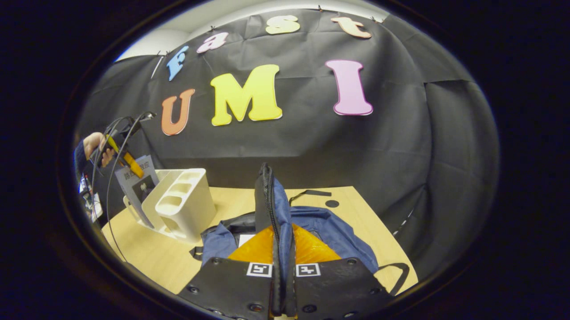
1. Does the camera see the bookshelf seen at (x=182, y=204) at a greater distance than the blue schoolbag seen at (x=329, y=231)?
no
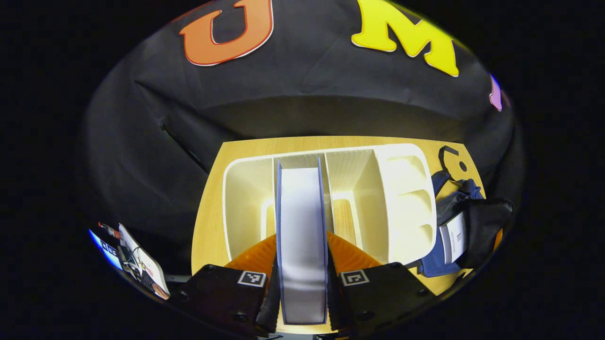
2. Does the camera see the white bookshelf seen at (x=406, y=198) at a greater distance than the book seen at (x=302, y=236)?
yes
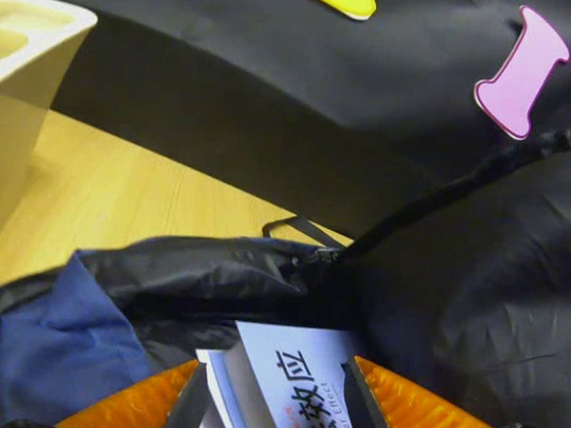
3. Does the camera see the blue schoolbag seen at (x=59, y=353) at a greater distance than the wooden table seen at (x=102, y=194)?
no
